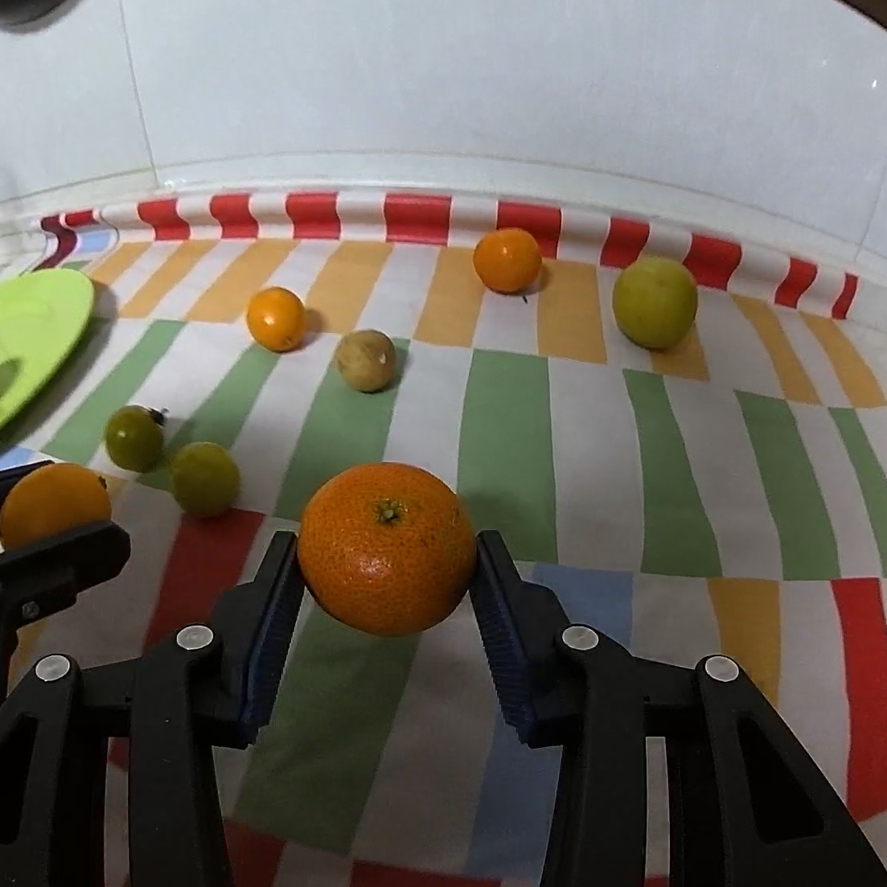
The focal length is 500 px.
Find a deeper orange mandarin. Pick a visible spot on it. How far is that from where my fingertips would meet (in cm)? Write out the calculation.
Where the fingertips would meet: at (389, 547), depth: about 12.9 cm
Deeper orange mandarin: at (387, 561), depth: about 9.6 cm
Forward = object depth - fingertip depth = 9.6 - 12.9 = -3.3 cm
Right of the fingertips: about -0.1 cm
Down from the fingertips: about -0.6 cm
Distance = sqrt(forward^2 + right^2 + down^2) = sqrt((-3.3)^2 + (-0.1)^2 + (-0.6)^2) = 3.4 cm
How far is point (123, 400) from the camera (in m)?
0.24
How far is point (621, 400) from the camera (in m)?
0.22
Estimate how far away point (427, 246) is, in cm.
33.1
